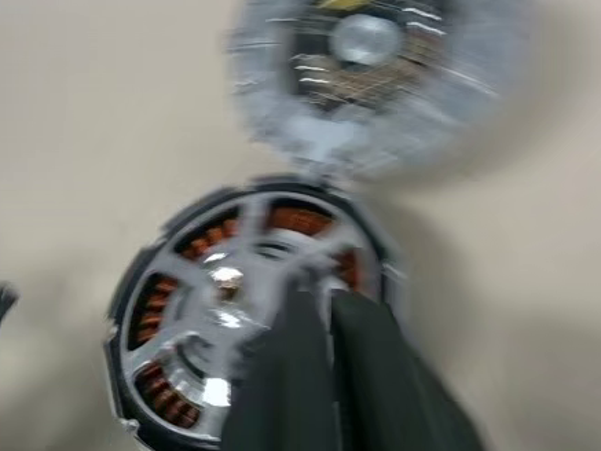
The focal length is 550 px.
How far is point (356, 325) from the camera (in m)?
0.079
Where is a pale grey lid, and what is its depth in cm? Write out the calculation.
Location: (358, 143)
Edge pixels: (228, 48), (524, 48)
Size in the image = 524 - 228 = 296 px
Real size ~ 8.9 cm
Distance = focal length * real size / size in the image = 550 * 8.9 / 296 = 16.5 cm
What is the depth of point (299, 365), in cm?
7.1
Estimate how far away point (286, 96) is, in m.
0.171
